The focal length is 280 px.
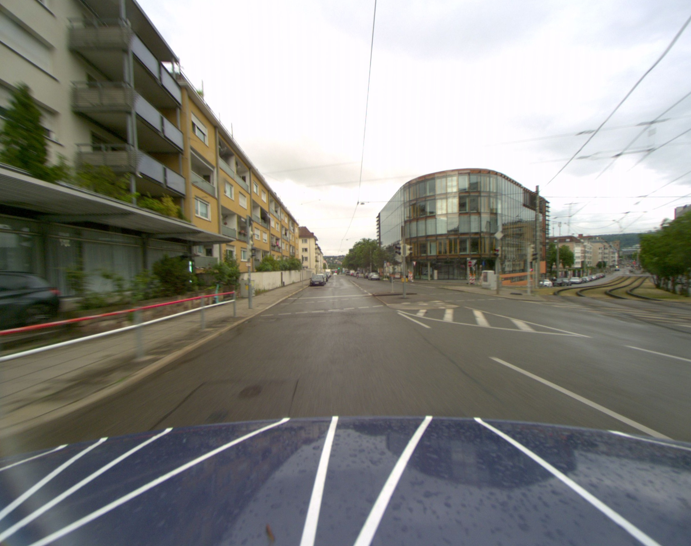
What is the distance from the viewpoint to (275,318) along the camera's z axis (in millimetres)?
10856

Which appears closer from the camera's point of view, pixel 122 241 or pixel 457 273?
pixel 122 241

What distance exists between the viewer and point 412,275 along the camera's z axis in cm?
4496

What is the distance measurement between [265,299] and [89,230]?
9.03 m

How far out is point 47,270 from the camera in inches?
321

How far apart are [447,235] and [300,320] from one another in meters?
38.5

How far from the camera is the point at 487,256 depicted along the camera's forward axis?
43520 millimetres

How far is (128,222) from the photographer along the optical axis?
30.6 feet

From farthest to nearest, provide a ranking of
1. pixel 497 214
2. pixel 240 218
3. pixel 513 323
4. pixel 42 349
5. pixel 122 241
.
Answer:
pixel 497 214, pixel 240 218, pixel 122 241, pixel 513 323, pixel 42 349

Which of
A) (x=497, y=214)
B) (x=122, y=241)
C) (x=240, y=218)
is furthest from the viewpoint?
(x=497, y=214)

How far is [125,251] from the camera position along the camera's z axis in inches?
473

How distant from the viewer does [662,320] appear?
937 centimetres

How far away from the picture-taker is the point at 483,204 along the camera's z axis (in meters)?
43.3

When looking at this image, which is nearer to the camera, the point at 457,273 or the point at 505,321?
the point at 505,321

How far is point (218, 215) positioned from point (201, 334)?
16.8 m

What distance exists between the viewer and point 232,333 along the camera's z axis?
323 inches

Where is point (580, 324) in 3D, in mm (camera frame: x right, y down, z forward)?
(6904, 1526, 8399)

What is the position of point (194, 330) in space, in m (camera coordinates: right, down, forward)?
(-4.56, 1.74, 8.17)

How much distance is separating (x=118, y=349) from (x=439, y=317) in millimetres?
9185

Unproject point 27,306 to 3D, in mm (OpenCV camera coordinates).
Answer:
(-7042, 732, 5865)

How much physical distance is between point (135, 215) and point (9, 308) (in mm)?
3960

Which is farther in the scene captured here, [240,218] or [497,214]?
[497,214]

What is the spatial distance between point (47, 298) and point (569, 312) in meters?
16.2
